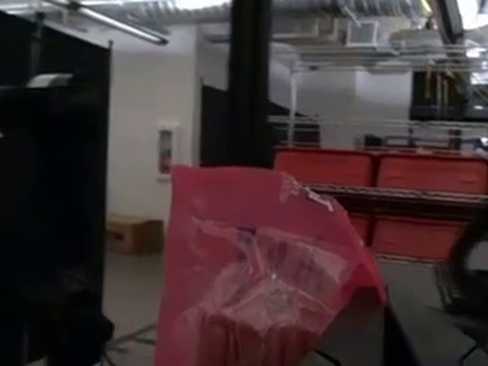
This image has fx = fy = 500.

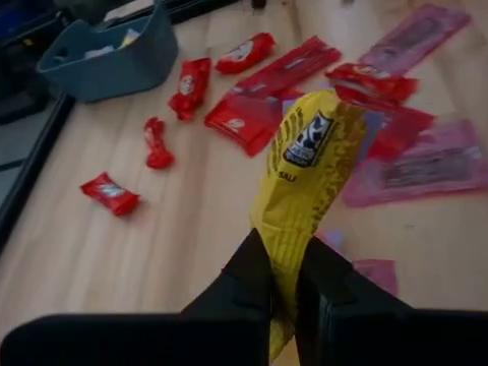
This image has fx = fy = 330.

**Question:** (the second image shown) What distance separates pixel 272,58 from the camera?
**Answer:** 0.4 metres

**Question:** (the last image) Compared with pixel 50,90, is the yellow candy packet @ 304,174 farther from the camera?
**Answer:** no

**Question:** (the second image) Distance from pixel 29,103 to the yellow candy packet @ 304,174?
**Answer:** 3.0 metres

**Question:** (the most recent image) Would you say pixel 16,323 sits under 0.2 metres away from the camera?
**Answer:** no

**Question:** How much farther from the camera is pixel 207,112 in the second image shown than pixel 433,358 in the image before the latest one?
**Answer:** 0.4 metres

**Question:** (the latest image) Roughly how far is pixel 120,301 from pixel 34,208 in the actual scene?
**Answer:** 0.2 metres

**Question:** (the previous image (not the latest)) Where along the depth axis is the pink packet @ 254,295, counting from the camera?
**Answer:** 0.1 metres

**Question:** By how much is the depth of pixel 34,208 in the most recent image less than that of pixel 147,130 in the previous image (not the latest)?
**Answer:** 5.3 metres

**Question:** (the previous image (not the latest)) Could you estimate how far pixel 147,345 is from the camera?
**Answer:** 3.0 metres

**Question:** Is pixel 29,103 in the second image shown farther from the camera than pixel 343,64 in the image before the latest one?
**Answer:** no

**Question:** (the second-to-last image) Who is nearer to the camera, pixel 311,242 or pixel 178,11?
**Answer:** pixel 311,242

